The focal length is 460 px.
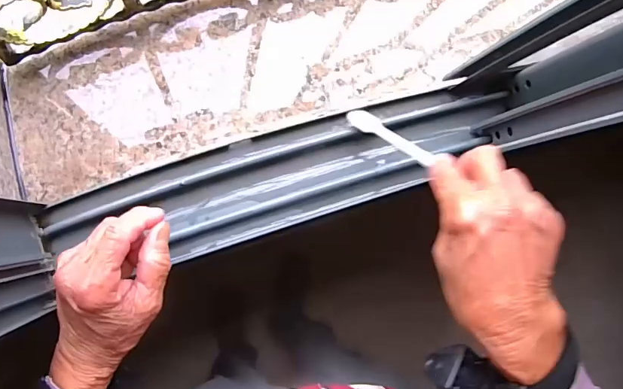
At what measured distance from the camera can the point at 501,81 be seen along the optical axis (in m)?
0.398

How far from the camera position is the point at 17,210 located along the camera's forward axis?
0.308m

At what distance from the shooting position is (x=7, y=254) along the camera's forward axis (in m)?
0.277

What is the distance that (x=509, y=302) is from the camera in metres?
0.232

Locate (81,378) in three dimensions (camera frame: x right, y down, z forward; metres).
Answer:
(-0.157, 0.120, 0.265)

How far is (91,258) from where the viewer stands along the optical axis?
0.249 metres

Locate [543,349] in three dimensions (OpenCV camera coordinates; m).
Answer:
(0.133, 0.088, 0.231)

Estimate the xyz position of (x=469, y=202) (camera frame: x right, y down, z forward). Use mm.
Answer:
(85, 3, 240)

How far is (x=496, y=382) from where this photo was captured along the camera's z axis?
25.4 cm

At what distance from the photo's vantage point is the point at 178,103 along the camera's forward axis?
0.375 meters

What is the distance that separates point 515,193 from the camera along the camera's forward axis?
24.4 cm

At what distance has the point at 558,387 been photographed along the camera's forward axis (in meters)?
0.232
